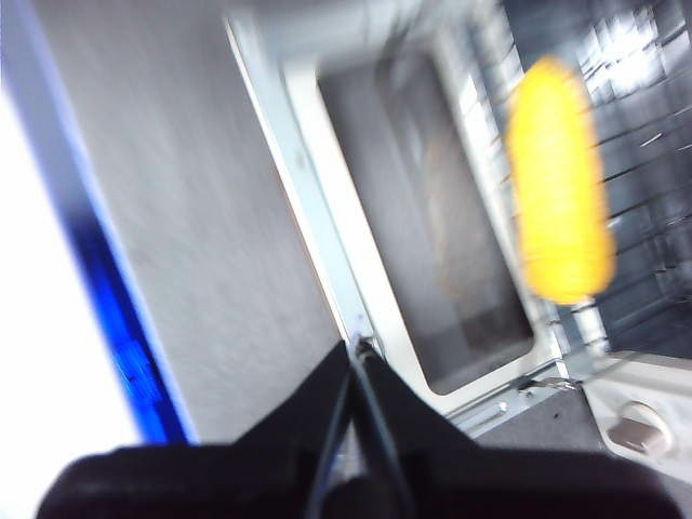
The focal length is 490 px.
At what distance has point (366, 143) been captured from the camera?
36.6cm

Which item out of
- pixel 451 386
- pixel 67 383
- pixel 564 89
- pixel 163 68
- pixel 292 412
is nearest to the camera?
pixel 292 412

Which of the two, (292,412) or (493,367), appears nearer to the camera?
(292,412)

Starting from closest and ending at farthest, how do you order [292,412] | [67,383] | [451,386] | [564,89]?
[292,412] < [564,89] < [67,383] < [451,386]

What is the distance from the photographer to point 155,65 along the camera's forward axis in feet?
1.084

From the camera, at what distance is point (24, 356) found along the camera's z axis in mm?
299

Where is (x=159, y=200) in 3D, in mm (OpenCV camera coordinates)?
(-130, -38, 327)

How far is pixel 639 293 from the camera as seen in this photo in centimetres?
37.2

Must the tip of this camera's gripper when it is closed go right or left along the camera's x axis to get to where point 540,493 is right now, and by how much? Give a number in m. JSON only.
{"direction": "right", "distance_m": 0.020}

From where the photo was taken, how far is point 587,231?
27.7 centimetres

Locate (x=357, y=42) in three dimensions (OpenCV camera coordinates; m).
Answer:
(0.002, -0.162, 0.368)

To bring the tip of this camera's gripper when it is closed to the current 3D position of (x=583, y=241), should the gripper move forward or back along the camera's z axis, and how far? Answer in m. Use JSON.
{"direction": "forward", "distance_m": 0.144}

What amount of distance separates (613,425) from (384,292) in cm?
18.8

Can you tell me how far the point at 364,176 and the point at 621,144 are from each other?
0.655 ft

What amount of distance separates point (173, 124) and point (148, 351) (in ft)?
0.501

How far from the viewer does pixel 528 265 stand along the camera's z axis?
1.006 ft

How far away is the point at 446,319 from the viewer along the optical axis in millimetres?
374

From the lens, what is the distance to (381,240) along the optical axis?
1.198ft

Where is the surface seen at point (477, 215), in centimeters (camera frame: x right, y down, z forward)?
(9.7, -3.4, 38.7)

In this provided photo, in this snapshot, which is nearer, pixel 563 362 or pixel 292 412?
pixel 292 412

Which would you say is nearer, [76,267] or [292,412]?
[292,412]

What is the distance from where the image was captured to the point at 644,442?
12.69 inches

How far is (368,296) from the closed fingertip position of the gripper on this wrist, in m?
0.217

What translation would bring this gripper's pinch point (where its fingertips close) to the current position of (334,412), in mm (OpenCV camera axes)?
(-4, 3, -42)

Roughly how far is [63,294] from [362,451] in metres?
0.273

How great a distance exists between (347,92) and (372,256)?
124 mm

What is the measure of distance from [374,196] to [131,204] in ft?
0.551
